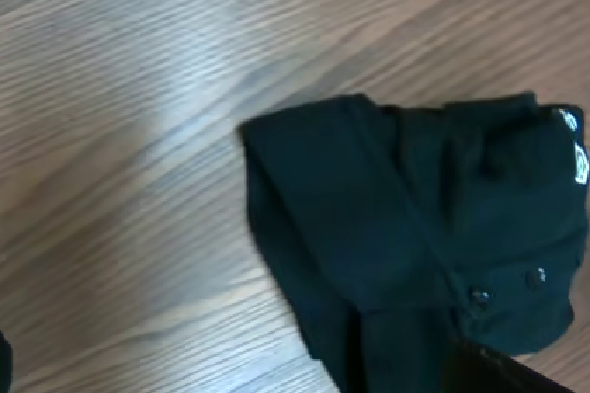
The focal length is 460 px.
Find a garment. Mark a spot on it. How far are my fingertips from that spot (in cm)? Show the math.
Where the fingertips would meet: at (227, 354), depth ≈ 9.5 cm
Garment: at (419, 225), depth ≈ 24.8 cm
Ahead = object depth - fingertip depth = 24.8 - 9.5 = 15.3 cm
Right of the fingertips ≈ 10.3 cm
Down from the fingertips ≈ -1.6 cm
Total distance = √(ahead² + right² + down²) = √(15.3² + 10.3² + (-1.6)²) = 18.5 cm
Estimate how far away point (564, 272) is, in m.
0.268
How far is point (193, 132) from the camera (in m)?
0.284
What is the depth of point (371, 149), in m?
0.249
